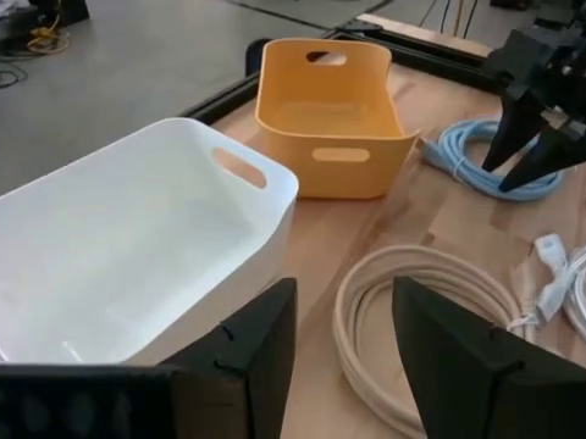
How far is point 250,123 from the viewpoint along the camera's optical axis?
468 millimetres

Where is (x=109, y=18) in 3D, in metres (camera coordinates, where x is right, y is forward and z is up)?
(-1.381, 3.003, 1.510)

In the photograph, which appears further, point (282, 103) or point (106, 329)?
point (282, 103)

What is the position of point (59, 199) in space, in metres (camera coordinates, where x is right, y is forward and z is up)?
(-0.162, 0.278, 0.014)

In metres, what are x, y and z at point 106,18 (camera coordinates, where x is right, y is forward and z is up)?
(-1.397, 3.000, 1.508)

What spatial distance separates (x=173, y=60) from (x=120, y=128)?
800 mm

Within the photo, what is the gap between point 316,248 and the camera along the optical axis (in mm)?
338

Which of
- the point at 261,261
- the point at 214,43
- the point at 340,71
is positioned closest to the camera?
the point at 261,261

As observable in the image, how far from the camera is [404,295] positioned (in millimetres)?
93

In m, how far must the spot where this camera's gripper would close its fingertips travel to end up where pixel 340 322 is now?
0.157

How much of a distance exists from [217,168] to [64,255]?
5.22 inches

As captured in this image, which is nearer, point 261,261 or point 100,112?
point 261,261

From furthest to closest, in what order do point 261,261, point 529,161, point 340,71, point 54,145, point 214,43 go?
1. point 214,43
2. point 54,145
3. point 340,71
4. point 529,161
5. point 261,261

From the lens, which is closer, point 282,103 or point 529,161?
point 529,161

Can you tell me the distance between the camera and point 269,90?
1.518 feet

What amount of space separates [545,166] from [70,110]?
229.7 cm

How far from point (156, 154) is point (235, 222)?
8.5cm

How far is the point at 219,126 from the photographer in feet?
1.514

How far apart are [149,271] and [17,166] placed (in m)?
1.831

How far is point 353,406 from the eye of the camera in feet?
0.803

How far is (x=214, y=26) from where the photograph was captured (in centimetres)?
300.2

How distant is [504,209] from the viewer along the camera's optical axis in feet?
1.250

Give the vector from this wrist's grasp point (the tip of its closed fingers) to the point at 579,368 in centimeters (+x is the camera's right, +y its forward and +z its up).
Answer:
(3.0, -5.1, -0.3)

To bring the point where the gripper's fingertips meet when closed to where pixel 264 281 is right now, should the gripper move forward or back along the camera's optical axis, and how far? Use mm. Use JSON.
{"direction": "forward", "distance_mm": 192}

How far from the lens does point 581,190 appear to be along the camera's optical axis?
40.4 cm

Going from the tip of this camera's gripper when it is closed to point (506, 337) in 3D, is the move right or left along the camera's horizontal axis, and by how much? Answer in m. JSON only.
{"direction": "right", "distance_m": 0.024}

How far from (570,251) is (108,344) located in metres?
0.382
